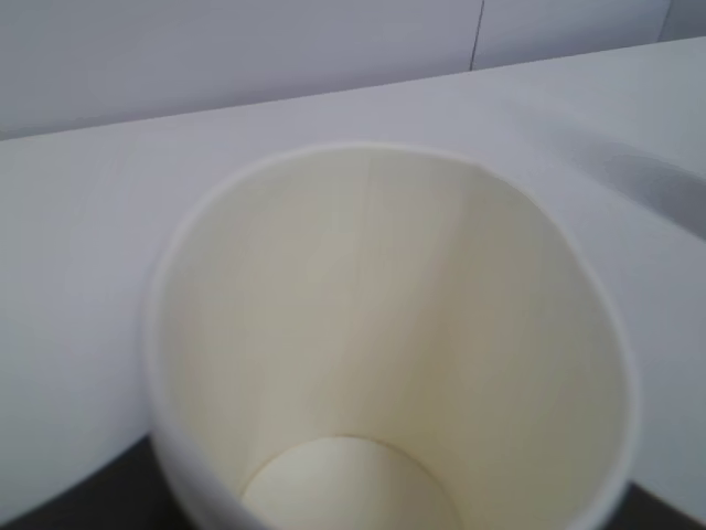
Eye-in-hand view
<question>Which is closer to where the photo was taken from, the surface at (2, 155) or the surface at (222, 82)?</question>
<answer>surface at (2, 155)</answer>
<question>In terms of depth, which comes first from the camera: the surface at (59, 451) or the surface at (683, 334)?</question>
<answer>surface at (59, 451)</answer>
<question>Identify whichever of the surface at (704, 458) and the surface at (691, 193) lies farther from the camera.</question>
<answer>surface at (691, 193)</answer>
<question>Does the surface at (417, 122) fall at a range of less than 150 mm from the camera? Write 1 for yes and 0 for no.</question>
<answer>0</answer>
